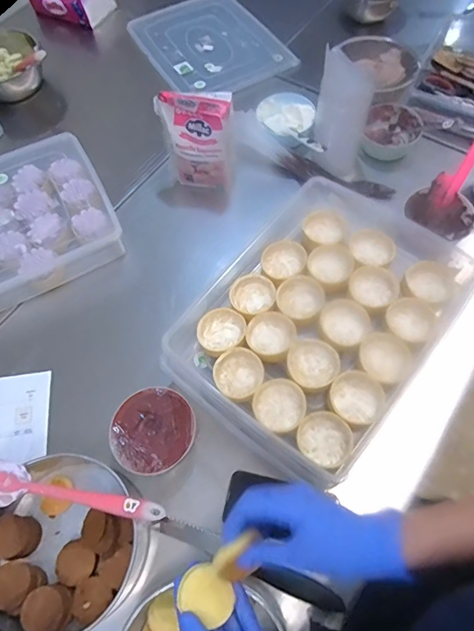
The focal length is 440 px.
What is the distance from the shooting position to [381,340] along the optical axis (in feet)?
1.944

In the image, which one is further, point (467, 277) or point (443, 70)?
point (443, 70)

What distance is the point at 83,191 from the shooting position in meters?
0.784

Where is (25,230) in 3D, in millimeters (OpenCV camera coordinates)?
(-373, -150, 768)

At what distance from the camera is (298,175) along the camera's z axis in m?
0.836

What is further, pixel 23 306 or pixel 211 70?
pixel 211 70

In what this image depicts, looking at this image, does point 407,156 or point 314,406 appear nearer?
point 314,406

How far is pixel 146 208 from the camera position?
32.80 inches

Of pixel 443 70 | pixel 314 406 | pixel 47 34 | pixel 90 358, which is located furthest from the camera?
pixel 47 34

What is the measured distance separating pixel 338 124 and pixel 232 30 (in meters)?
0.489

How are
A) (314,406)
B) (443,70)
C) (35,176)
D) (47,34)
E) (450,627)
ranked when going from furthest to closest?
(47,34), (443,70), (35,176), (314,406), (450,627)

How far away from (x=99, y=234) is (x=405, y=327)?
1.702ft

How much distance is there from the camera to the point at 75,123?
1150 mm

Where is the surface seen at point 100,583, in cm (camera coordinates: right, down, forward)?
(-16.9, 33.2, 54.7)

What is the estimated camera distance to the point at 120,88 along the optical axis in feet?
3.780

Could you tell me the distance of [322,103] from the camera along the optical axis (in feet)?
2.393

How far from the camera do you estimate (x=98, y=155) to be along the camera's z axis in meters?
1.197

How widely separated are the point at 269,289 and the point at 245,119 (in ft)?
1.289

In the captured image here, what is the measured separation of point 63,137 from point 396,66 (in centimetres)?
66.1

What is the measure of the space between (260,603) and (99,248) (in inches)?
22.57

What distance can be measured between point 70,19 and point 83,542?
3.690ft

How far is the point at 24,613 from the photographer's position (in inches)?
20.21

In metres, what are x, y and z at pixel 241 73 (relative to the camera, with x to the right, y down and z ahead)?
(0.010, -0.536, 0.963)
